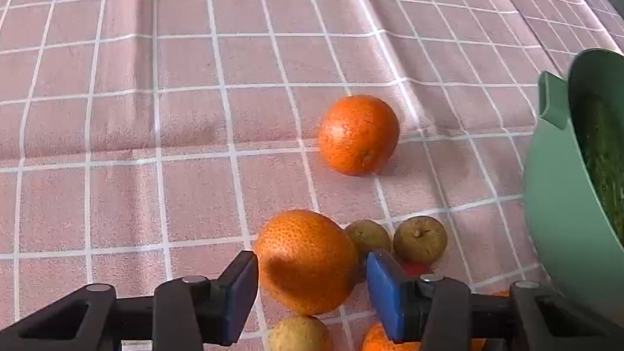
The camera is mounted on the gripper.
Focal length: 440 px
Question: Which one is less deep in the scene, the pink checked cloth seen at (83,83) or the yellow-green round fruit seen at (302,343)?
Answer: It looks like the yellow-green round fruit is nearer.

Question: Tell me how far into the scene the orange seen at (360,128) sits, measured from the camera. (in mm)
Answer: 212 millimetres or so.

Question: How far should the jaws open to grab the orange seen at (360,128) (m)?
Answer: Somewhere near 0.039 metres.

